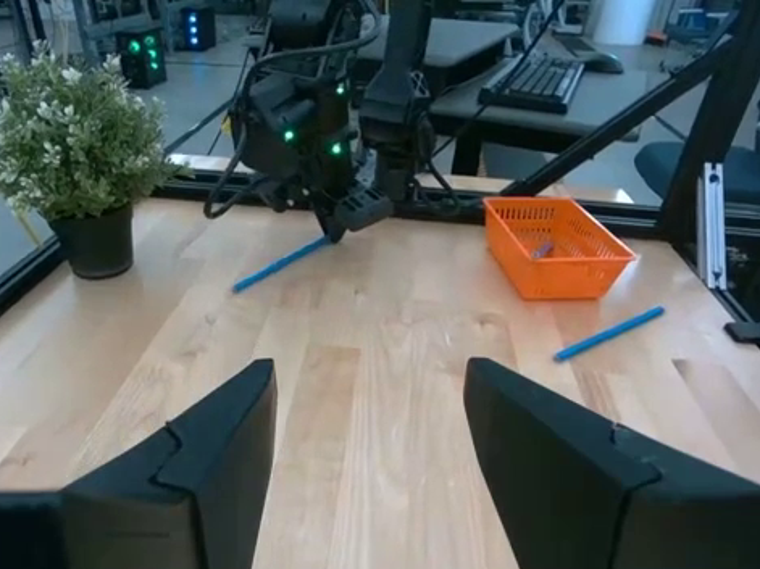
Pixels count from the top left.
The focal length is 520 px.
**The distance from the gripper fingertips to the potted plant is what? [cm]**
43.3

